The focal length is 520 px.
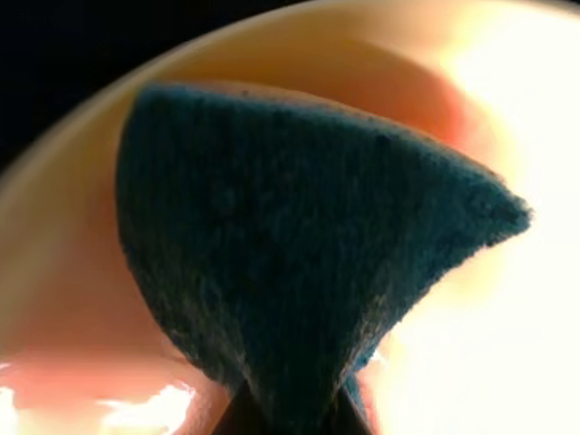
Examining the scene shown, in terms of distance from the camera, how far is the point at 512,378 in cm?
13.1

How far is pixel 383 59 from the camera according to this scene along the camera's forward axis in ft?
0.353

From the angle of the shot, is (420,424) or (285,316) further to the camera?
(420,424)

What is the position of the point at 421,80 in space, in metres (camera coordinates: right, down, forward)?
(0.028, -0.030, 0.111)

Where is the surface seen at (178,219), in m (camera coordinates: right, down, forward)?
(-0.020, 0.000, 0.091)

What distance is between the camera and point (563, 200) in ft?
0.407

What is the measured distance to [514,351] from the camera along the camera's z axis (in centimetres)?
13.0

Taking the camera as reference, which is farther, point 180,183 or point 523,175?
point 523,175

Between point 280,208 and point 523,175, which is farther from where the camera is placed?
point 523,175

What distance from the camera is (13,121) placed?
0.096 metres

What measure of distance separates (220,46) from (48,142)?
37mm

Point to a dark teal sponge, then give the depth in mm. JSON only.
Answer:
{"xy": [288, 208], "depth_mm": 85}

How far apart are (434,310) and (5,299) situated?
94 millimetres

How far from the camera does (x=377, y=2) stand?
10.2 centimetres

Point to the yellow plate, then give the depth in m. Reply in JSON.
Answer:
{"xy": [574, 304], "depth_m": 0.128}

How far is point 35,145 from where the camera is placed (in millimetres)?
97

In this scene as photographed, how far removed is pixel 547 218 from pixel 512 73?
3.6cm

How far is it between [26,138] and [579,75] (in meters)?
0.118

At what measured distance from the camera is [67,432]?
0.359 ft
